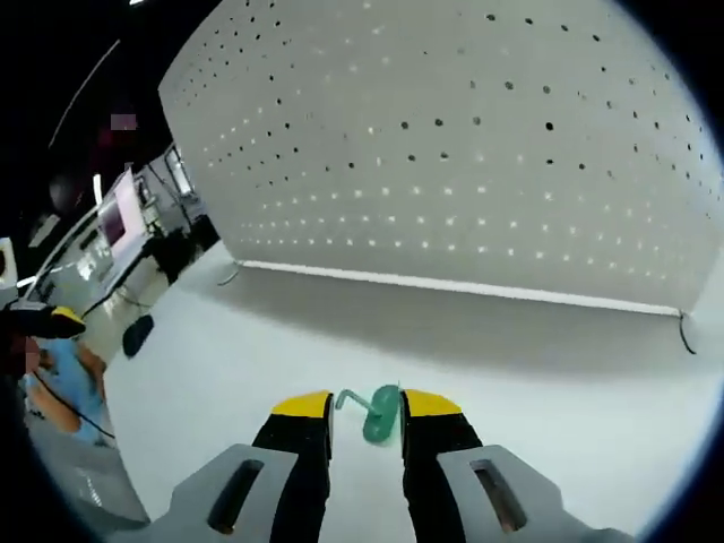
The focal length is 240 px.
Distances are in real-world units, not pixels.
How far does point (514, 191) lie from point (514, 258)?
60 millimetres

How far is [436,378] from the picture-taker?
0.163 metres

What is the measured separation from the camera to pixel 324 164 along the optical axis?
7.55 inches

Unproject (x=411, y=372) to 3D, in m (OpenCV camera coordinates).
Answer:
(0.035, 0.071, 0.173)

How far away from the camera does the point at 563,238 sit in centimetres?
14.0

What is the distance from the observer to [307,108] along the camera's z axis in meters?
0.157

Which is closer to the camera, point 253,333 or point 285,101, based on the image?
point 285,101

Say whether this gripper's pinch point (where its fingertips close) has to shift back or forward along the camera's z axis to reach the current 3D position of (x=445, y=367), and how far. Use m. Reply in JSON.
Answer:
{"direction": "forward", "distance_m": 0.041}

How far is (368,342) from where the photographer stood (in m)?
0.205

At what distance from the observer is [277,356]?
0.215m

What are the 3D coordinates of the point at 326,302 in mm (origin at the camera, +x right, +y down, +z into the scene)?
(-44, 24, 258)

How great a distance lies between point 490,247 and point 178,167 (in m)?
6.181

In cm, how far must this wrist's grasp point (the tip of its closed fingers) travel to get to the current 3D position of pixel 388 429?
4.5

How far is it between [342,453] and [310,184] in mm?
228

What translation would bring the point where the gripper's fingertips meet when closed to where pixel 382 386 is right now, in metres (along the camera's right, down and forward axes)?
(0.001, 0.025, 0.041)

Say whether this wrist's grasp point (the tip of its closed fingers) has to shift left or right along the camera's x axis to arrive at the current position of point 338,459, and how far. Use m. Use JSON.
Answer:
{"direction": "left", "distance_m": 0.030}

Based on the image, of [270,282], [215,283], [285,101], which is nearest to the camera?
[285,101]

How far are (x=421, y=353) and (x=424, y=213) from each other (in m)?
0.114

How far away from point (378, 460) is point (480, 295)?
0.169 metres

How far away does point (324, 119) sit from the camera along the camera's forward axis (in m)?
0.160

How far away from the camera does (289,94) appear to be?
15.1 centimetres

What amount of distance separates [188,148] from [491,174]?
1.258ft

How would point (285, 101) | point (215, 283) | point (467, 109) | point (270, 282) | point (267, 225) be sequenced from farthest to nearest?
point (215, 283) → point (270, 282) → point (267, 225) → point (285, 101) → point (467, 109)

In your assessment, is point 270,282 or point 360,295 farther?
point 270,282

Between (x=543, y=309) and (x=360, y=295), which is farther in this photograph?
(x=360, y=295)

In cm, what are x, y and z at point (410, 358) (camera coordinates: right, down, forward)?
(3.5, 6.2, 18.3)

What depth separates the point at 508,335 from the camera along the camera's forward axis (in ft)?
0.560
